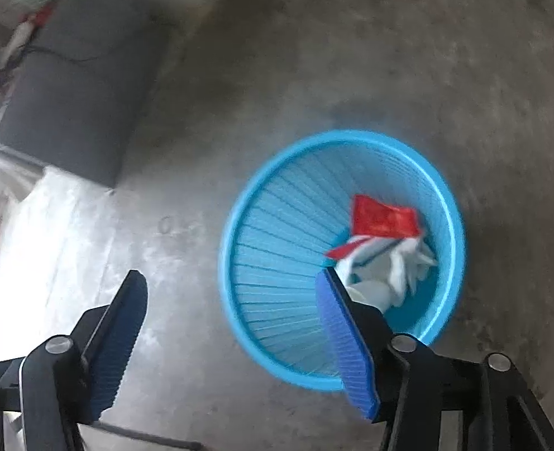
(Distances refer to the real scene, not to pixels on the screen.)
| pixel (212, 170) ↔ pixel (28, 203) distance | 129.5 centimetres. |
| depth to pixel (56, 181) | 122.7 centimetres. |
| depth reading for pixel (446, 296) | 24.5 centimetres. |
| closer one (pixel (144, 50), pixel (151, 342)) | Pixel (151, 342). |
| less depth (pixel (212, 170) vs pixel (28, 203)) | Pixel (212, 170). |
| pixel (144, 50) / pixel (446, 296) distance | 100.7 centimetres. |
